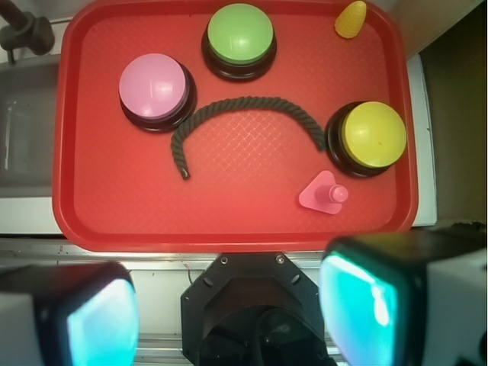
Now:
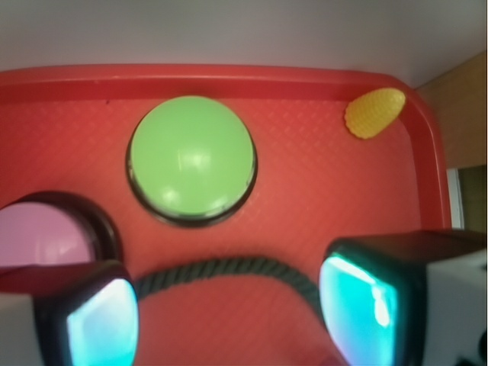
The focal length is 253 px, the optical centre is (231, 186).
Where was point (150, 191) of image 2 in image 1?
[217, 48]
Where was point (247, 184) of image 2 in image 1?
[269, 49]
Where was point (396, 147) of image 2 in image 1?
[371, 46]
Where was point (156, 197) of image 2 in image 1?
[220, 52]
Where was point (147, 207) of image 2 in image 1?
[212, 67]
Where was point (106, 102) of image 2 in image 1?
[189, 16]
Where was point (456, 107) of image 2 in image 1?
[408, 15]
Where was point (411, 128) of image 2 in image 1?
[382, 34]
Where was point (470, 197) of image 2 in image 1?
[431, 85]
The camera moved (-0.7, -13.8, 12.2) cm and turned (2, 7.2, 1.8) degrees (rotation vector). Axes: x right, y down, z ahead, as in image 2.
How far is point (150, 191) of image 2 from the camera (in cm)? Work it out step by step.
In image 1: (217, 48)
Lens distortion: small
Corrected for the turn = (217, 48) rotated by (-2, -7.2, -1.8) degrees = (181, 58)
Disparity in y = 58 - 191 = -133 px
Pixels from centre = 58 - 186 = -128 px
Depth = (focal length * move down - pixels from centre * move ahead) / disparity = (253 * (-13.8) - (-128) * 12.2) / (-133) = (-3491.4 - (-1561.6)) / (-133) = -1929.8 / (-133) = 14.5 cm
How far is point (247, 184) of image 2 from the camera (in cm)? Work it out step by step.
In image 1: (269, 49)
Lens distortion: small
Corrected for the turn = (269, 49) rotated by (-2, -7.2, -1.8) degrees = (232, 61)
Disparity in y = 61 - 184 = -123 px
Pixels from centre = 61 - 186 = -125 px
Depth = (focal length * move down - pixels from centre * move ahead) / disparity = (253 * (-13.8) - (-125) * 12.2) / (-123) = (-3491.4 - (-1525)) / (-123) = -1966.4 / (-123) = 16.0 cm
